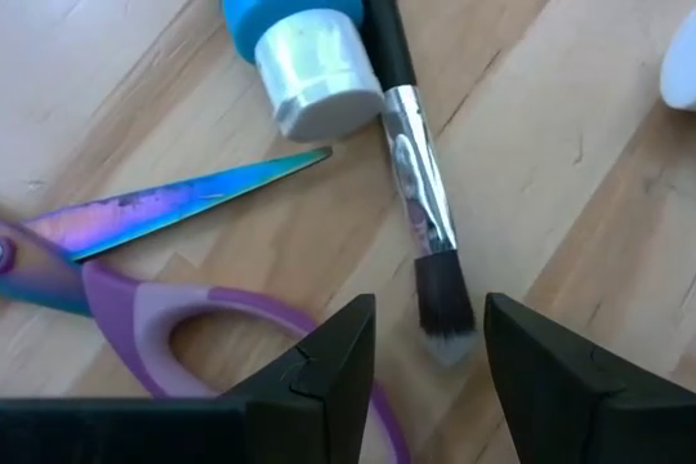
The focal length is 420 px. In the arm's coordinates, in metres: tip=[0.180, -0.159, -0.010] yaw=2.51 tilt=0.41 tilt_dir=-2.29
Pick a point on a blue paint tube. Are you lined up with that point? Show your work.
Blue paint tube: pixel (300, 52)
Going straight down, the gripper lands at: (431, 308)
Error right in the image: about -0.032 m
Error up in the image: about 0.059 m
Image right, in the arm's axes = (cos(yaw), sin(yaw)) = (cos(2.51), sin(2.51)) = (-0.807, 0.590)
Image up, in the arm's axes = (-sin(yaw), cos(yaw)) = (-0.590, -0.807)
Move = error right * image right + error up * image up = -0.032 * (-0.807, 0.590) + 0.059 * (-0.590, -0.807) = (-0.009, -0.066) m
New position = tip + move = (0.180, -0.159) + (-0.009, -0.066) = (0.171, -0.225) m
Length of the move = sqrt((-0.009)^2 + (-0.066)^2) = 0.067 m
Lined up (within 0.02 m)? 0.067 >= 0.02, so no
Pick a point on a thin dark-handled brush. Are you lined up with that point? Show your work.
Thin dark-handled brush: pixel (416, 193)
Going straight down, the gripper lands at: (431, 308)
Error right in the image: about -0.004 m
Error up in the image: about 0.031 m
Image right, in the arm's axes = (cos(yaw), sin(yaw)) = (cos(2.51), sin(2.51)) = (-0.807, 0.590)
Image up, in the arm's axes = (-sin(yaw), cos(yaw)) = (-0.590, -0.807)
Move = error right * image right + error up * image up = -0.004 * (-0.807, 0.590) + 0.031 * (-0.590, -0.807) = (-0.015, -0.027) m
New position = tip + move = (0.180, -0.159) + (-0.015, -0.027) = (0.165, -0.186) m
Length of the move = sqrt((-0.015)^2 + (-0.027)^2) = 0.031 m
Lined up (within 0.02 m)? 0.031 >= 0.02, so no
